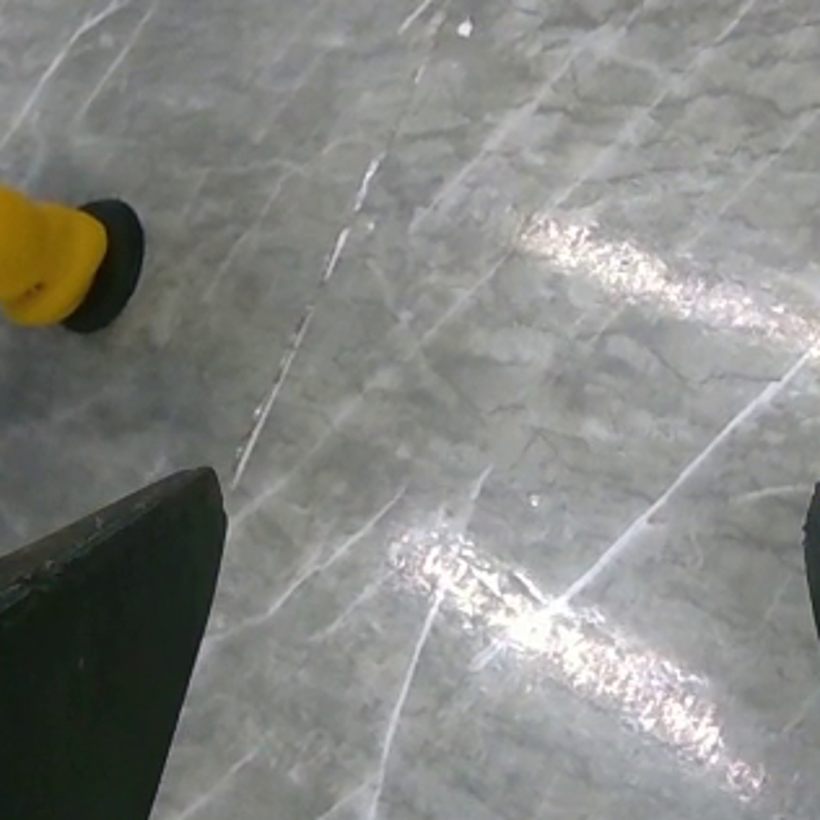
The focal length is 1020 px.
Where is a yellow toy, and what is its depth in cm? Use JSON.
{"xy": [58, 263], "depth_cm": 32.2}
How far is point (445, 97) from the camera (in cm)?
28.9
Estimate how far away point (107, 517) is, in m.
0.125
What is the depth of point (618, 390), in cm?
24.6
